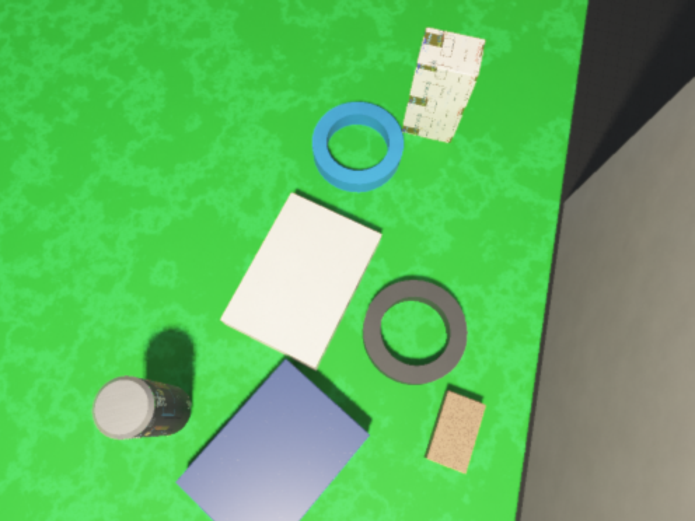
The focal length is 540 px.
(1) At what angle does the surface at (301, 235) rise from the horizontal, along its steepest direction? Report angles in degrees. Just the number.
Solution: 0
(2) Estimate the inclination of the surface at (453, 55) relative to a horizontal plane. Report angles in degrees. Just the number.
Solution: 0
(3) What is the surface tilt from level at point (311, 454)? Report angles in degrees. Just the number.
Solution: 0
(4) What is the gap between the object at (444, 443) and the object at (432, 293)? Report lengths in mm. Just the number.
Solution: 15
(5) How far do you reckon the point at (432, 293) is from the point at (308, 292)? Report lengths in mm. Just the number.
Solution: 136
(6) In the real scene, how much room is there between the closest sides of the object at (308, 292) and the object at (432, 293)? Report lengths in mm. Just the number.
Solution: 22
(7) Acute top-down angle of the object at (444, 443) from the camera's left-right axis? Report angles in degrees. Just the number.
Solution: 70
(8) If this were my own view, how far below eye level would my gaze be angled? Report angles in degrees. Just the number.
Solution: 73
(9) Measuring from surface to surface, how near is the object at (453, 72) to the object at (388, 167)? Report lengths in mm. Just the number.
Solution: 8
